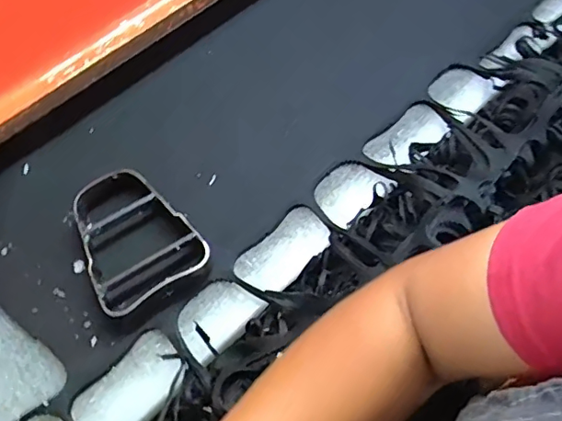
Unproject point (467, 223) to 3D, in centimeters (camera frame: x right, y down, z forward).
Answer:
(16.9, 1.2, 47.2)

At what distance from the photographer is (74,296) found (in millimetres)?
491

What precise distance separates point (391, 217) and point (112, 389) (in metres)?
0.303

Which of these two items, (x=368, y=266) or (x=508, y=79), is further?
(x=508, y=79)

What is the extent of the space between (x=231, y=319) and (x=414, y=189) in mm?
214

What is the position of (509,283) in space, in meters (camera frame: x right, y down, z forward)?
(0.121, 0.039, 0.278)

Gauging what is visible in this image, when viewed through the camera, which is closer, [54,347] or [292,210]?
[54,347]

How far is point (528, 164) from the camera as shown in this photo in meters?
0.511

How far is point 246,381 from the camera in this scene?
449 millimetres

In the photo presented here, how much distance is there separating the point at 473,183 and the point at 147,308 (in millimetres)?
324

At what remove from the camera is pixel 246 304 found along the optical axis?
1.618 ft

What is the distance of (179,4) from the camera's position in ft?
1.820

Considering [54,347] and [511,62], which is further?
[511,62]

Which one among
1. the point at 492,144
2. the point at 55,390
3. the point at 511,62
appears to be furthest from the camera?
the point at 511,62

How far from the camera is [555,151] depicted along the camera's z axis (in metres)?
0.521

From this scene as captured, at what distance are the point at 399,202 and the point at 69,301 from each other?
0.329 metres

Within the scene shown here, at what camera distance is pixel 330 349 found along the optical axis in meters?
0.345

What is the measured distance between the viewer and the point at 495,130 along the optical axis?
514mm

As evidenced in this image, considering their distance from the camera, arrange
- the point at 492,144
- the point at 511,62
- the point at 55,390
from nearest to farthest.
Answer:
the point at 55,390 → the point at 492,144 → the point at 511,62

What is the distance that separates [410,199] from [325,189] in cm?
8.8

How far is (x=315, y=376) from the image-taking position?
340 mm

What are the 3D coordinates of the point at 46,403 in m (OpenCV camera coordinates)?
(-0.196, 0.161, 0.444)

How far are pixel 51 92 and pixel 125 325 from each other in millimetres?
243
